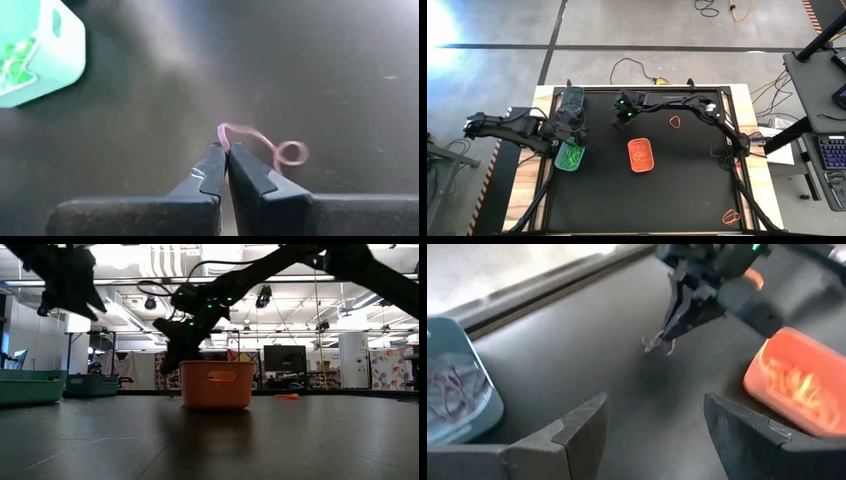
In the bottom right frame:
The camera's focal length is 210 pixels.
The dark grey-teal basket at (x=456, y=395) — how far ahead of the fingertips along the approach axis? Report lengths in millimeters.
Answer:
130 millimetres
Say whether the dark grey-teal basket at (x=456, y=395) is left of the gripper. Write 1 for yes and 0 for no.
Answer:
1
